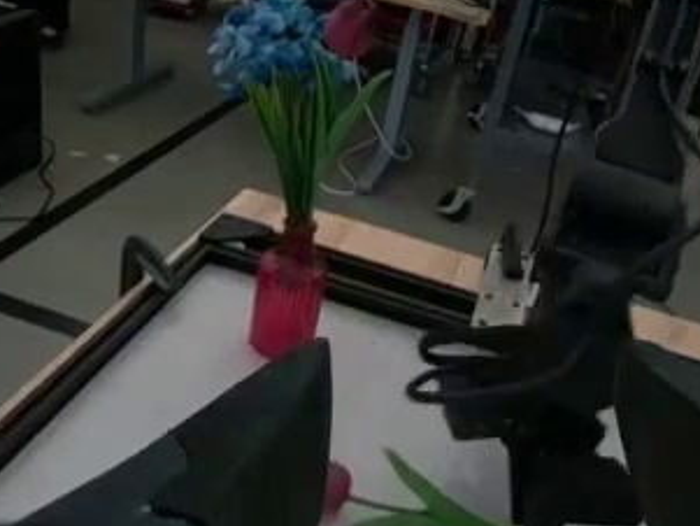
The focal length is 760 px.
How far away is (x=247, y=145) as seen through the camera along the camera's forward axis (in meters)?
3.21

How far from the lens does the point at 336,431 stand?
624mm

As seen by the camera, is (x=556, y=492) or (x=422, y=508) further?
(x=422, y=508)

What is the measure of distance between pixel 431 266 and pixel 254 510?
790 mm

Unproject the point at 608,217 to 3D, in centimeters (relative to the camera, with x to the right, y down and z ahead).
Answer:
(16.2, -2.8, 45.9)

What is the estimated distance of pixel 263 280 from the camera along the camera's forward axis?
2.070 feet

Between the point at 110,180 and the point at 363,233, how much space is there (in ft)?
6.71

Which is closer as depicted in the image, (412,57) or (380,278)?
(380,278)

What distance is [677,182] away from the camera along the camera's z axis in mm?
467

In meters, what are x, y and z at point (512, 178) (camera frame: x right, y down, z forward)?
(0.746, -0.387, 3.380)

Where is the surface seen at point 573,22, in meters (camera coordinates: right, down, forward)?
(0.964, -1.037, 3.152)

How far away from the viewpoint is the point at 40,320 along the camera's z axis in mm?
2015

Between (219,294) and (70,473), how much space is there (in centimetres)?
25.3

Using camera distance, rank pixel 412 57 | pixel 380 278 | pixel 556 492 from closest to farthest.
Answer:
pixel 556 492 → pixel 380 278 → pixel 412 57

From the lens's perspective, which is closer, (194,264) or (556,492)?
(556,492)

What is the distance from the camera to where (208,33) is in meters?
4.46

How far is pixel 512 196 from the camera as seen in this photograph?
10.503 ft

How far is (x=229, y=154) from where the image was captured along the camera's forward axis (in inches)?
121.45

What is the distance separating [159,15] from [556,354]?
4.69 m

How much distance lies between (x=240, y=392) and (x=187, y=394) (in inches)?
22.32

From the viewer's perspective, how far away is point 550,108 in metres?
3.54

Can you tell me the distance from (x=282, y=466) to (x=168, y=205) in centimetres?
263.8

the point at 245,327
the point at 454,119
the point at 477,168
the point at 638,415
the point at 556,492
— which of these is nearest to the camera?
the point at 638,415
